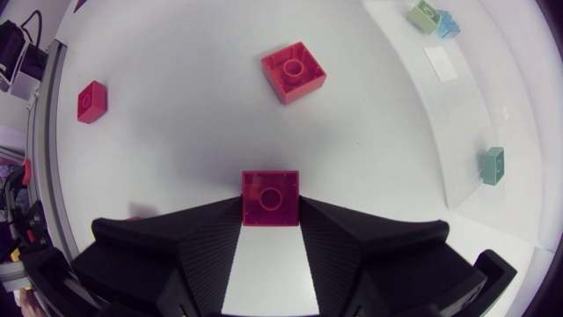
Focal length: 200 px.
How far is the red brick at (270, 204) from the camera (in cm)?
11.1
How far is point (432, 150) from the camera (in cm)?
13.3
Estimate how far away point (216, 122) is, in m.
0.141
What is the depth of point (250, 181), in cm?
10.7
